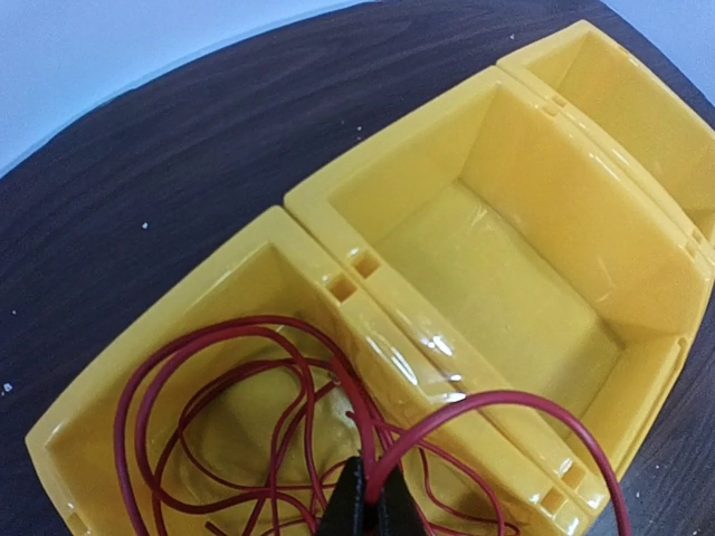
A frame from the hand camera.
(1) How far away does the surface at column 420, row 374 sit from the point where this was shot, in centimeters? Number only.
Solution: 10
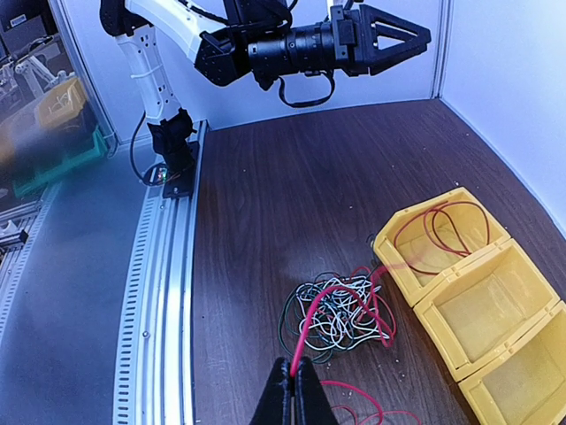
(2) How far away does the surface at column 148, row 61 sit from the point where this was shot, in centimeters? Number only.
Solution: 46
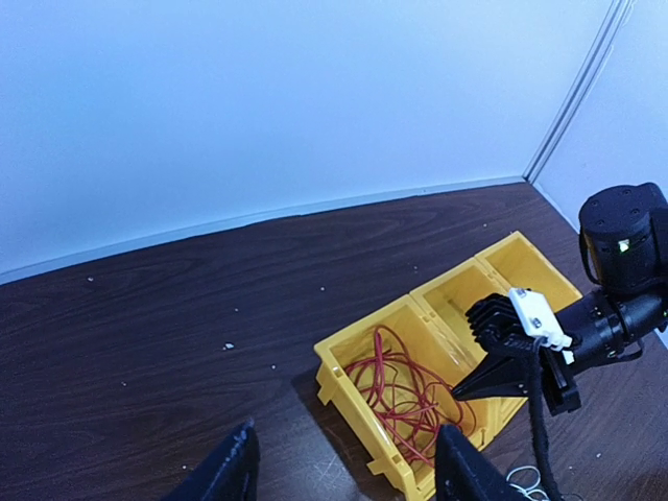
(3) How far away does the surface at column 249, row 78 sit from the point where this was shot, in centimeters? Number only.
Solution: 36
